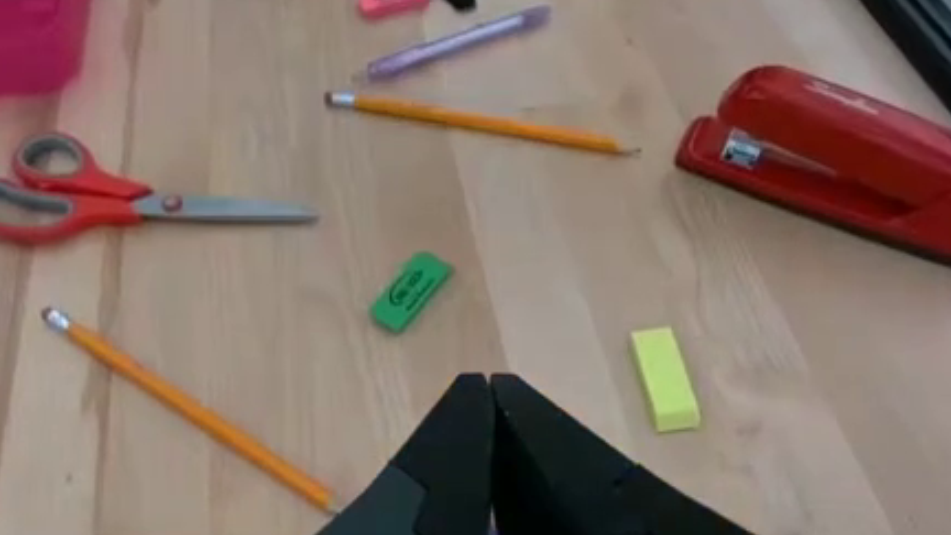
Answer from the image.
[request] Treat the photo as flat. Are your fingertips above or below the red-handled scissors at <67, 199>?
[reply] The fingertips appear below the red-handled scissors at <67, 199> in the photo.
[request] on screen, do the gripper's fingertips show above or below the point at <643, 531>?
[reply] The gripper's fingertips appear above the point at <643, 531> in the camera image.
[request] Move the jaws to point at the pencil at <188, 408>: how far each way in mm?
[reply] Needs 113mm to the left and 113mm down to point at the pencil at <188, 408>.
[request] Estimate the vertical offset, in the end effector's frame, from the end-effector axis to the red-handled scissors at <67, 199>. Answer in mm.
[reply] For the arm to point straight at the red-handled scissors at <67, 199>, its up/down shift in the gripper's frame is 39mm down.
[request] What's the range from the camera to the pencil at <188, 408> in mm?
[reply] Maybe 323mm.
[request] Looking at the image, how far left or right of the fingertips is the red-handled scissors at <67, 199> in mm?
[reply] Something like 200mm to the left.
